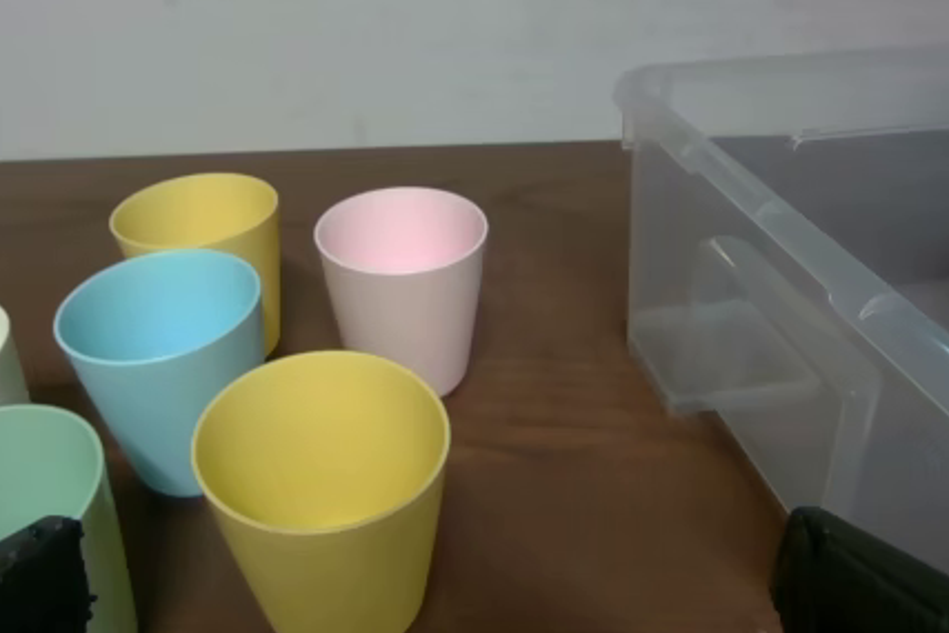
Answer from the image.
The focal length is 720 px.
**If the robot turns its camera a little to the left, does the green cup at (x=3, y=469) move toward the middle of the view?
Options: no | yes**
yes

**To slide the yellow cup at (x=325, y=429) to the nearest side edge of the photo, which way should it move, left or right?
Options: right | left**
left

**If the green cup at (x=3, y=469) shifted slightly left in the frame, would the horizontal distance between the green cup at (x=3, y=469) and the yellow cup at (x=325, y=429) shrink?
Options: yes | no**
no

**Which way should I slide the crop box to centre the container at (x=878, y=283), left or right?
Options: left | right**
right

**In a list sorted by increasing x-coordinate, would an object exactly at the image centre come after or before the container at (x=878, y=283)?
Options: before | after**
before

